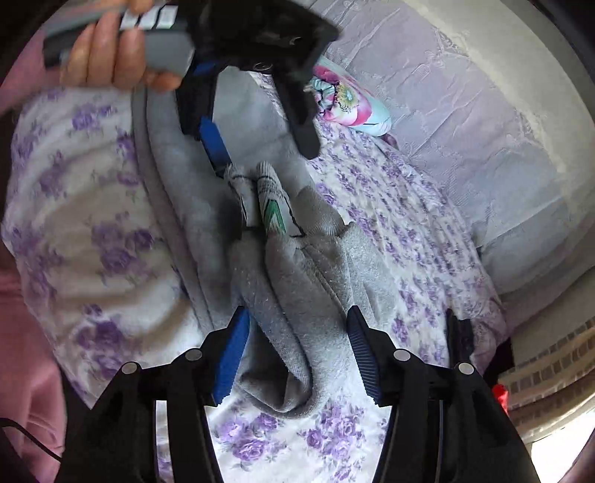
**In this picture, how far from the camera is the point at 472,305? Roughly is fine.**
About 0.64 m.

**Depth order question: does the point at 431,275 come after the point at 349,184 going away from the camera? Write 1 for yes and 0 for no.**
1

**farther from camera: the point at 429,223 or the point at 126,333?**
The more distant is the point at 429,223.

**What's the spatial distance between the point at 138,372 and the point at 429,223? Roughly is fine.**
About 0.83 m, straight-line.

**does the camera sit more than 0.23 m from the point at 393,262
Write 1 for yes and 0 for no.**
1

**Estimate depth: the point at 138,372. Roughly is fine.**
Around 0.06 m.

